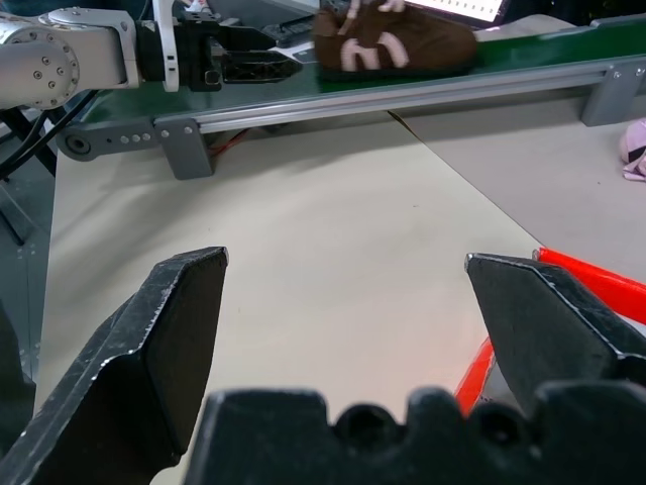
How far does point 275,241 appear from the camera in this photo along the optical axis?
0.360 metres

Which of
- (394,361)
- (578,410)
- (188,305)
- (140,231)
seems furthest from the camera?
(140,231)

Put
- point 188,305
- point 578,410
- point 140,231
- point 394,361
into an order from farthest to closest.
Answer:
point 140,231, point 394,361, point 188,305, point 578,410

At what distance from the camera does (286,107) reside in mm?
361

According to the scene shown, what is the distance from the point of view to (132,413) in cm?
6.2

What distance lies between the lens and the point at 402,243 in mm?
345

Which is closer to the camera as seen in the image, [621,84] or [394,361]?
[394,361]

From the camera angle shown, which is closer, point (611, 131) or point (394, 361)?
point (394, 361)

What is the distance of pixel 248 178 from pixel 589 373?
39.5 centimetres

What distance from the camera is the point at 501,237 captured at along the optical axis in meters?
0.340

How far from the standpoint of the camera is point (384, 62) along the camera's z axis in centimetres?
38.3

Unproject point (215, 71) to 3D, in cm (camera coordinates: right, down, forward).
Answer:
(-9.3, -15.0, 35.7)

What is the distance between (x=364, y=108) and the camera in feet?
1.224

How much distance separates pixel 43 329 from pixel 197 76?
0.245 metres

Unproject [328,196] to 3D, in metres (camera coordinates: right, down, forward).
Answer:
(0.009, -0.043, 0.397)

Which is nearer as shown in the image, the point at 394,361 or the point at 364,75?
the point at 394,361

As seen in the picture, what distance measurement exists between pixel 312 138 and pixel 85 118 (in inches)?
9.22

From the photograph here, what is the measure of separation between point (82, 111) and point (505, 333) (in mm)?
433

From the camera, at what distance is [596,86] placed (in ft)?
1.375

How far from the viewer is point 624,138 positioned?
38.2 centimetres

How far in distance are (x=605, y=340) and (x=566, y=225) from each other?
1.079 ft

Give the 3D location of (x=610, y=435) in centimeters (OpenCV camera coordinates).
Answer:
(3.3, 2.3, 4.6)

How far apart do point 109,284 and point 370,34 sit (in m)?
0.324
